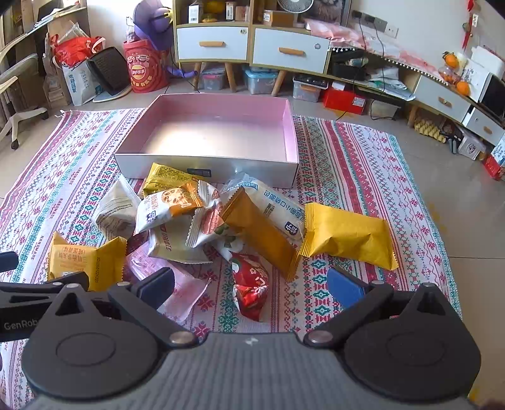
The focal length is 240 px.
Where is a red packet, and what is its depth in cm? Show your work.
Pixel: (249, 273)
Edge pixels: (233, 287), (268, 284)
Size in the image = √((268 - 233)² + (287 - 284)²) = 35 px
Real size ≈ 3.1 cm
Depth = focal length × real size / size in the image = 240 × 3.1 / 35 = 21.3 cm
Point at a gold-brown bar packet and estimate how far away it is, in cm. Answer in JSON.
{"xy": [240, 214], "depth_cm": 21.8}
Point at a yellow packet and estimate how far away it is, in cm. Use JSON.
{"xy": [337, 232], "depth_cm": 23.4}
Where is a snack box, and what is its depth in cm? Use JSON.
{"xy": [214, 137], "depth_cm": 38.5}
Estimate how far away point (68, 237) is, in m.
0.250
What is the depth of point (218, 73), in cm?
111.0
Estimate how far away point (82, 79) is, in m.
1.016
